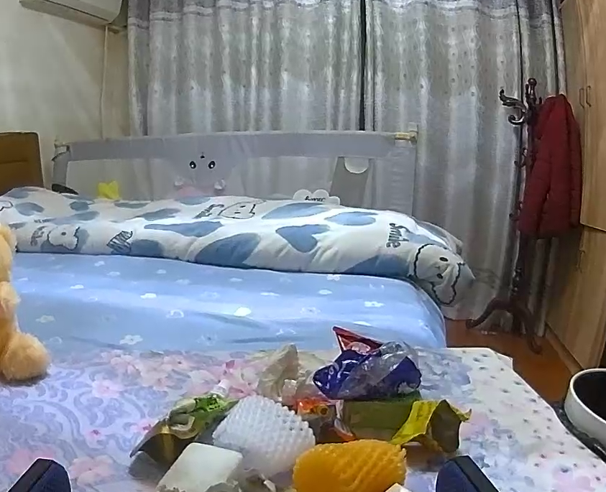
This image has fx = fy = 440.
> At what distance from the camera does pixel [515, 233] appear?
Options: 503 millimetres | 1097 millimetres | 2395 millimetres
2395 millimetres
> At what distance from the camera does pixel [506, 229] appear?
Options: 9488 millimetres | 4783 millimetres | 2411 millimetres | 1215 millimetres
2411 millimetres
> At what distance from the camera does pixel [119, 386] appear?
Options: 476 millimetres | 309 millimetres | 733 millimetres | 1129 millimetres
476 millimetres
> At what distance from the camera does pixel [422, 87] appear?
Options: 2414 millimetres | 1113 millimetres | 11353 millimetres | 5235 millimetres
2414 millimetres
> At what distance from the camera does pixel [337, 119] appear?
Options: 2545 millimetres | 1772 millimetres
2545 millimetres
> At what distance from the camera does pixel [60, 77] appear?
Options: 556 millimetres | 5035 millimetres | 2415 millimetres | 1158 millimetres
2415 millimetres
